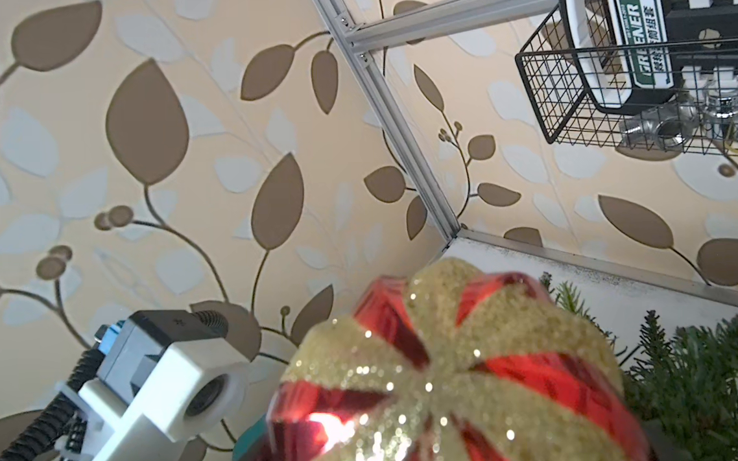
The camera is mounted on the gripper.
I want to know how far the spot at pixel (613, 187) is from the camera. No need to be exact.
About 22 in
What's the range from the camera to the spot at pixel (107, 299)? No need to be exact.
About 26 in
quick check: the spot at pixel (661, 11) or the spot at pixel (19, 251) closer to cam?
The spot at pixel (661, 11)
